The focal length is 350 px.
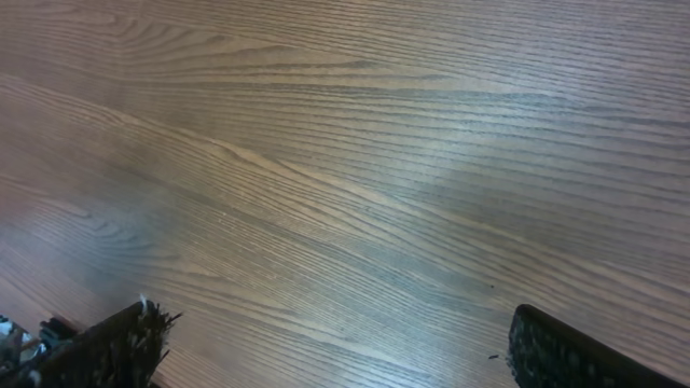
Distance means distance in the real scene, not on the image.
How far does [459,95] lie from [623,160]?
0.138m

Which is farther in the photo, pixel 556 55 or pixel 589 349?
pixel 556 55

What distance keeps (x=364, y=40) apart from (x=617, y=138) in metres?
0.232

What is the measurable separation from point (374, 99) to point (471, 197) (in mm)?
131

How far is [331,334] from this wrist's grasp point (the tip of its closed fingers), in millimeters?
316

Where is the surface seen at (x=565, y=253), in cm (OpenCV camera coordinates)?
(18.9, 5.2, 29.4)

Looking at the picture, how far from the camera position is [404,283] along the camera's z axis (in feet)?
1.144

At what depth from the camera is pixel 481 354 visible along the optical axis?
32.7 cm

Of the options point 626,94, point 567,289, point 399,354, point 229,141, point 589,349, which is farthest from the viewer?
point 229,141

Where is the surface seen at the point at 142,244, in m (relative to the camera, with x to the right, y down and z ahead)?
(-0.278, 0.073, 0.485)

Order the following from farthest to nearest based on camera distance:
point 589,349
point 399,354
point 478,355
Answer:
point 399,354 → point 478,355 → point 589,349

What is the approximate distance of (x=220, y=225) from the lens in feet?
1.410

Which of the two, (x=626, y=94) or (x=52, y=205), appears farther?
(x=52, y=205)

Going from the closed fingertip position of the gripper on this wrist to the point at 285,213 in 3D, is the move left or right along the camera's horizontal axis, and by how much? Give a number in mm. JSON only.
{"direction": "left", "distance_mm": 63}

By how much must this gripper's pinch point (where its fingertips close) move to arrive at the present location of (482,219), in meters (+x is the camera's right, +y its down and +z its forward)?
(0.127, -0.010, 0.221)

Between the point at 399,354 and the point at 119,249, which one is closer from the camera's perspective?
the point at 399,354

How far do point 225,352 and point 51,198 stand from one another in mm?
387

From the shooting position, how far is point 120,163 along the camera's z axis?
19.16 inches

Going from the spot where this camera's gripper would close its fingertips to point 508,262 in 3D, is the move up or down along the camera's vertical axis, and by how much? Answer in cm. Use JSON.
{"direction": "down", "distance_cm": 2.8}

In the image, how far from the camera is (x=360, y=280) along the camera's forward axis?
1.203 feet

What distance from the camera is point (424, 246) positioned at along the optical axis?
33.8 centimetres

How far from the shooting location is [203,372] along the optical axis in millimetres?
464

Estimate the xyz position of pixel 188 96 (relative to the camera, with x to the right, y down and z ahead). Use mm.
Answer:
(-190, -118, 431)

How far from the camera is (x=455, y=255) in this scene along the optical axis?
1.077ft

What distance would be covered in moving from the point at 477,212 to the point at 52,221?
2.091ft

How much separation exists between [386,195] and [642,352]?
245 mm

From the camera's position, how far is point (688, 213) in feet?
0.858
